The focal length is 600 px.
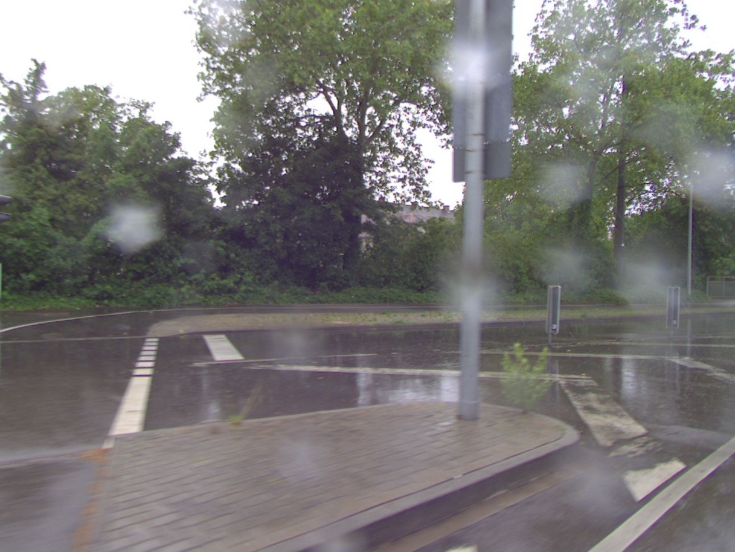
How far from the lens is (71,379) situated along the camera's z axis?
748 inches

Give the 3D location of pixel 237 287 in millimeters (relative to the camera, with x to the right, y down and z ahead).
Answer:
(-4855, 413, 21972)

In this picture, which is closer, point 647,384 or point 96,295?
point 647,384

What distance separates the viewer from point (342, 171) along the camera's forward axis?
22.5 meters

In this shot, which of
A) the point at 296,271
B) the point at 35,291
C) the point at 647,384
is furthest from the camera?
the point at 296,271

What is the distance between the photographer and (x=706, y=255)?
3859cm

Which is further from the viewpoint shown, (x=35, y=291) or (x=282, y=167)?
(x=282, y=167)

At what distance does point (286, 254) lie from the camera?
2405cm

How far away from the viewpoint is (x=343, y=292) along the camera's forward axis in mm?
23823

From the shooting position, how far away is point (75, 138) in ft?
69.2

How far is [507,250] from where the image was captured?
29.0 m

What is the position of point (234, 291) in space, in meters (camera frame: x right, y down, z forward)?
(-4.97, 0.54, 21.91)

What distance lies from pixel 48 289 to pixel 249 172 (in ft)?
27.5

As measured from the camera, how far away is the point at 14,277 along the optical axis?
18.0 metres

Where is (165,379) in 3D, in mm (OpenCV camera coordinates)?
(-7073, 3493, 20281)

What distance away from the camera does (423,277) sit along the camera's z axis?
25707mm

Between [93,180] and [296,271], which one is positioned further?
[296,271]

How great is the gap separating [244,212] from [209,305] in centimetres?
421

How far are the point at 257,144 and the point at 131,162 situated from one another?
15.2 feet

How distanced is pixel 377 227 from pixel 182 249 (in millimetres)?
7680

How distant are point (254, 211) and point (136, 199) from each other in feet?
17.1

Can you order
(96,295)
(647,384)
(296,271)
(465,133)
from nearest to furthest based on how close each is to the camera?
(465,133) < (647,384) < (96,295) < (296,271)

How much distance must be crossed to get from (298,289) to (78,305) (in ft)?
26.2
